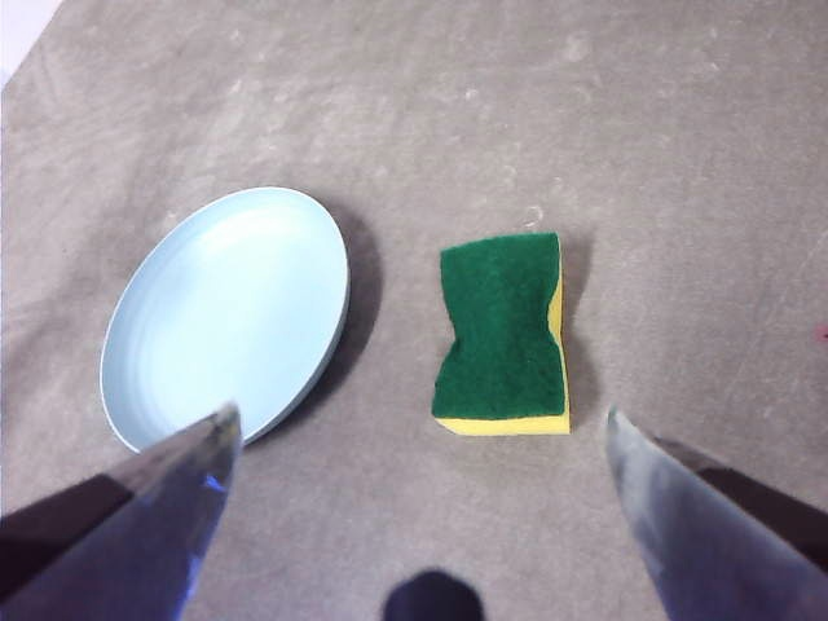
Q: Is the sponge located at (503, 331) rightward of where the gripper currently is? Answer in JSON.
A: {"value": true}
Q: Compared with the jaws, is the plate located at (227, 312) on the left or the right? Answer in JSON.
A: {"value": "left"}
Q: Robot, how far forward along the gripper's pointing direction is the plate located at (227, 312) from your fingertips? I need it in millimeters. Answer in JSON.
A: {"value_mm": 274}
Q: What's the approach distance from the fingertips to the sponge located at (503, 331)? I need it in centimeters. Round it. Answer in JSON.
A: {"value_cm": 16}
